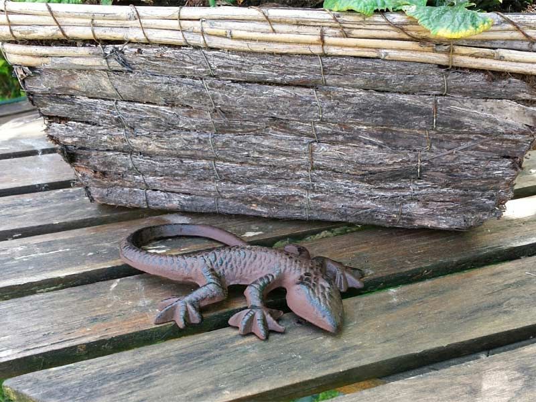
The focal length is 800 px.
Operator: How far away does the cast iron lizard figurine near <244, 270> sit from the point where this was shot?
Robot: Approximately 61.8 centimetres.
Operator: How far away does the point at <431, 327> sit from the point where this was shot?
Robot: Approximately 58.5 centimetres.
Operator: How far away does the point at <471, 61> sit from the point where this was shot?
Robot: Approximately 58.8 centimetres.
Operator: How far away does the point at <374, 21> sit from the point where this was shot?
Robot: Approximately 58.6 centimetres.
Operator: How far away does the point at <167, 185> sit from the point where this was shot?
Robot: Approximately 72.6 centimetres.
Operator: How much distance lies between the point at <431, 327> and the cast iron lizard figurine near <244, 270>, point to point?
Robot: Approximately 14.7 centimetres.
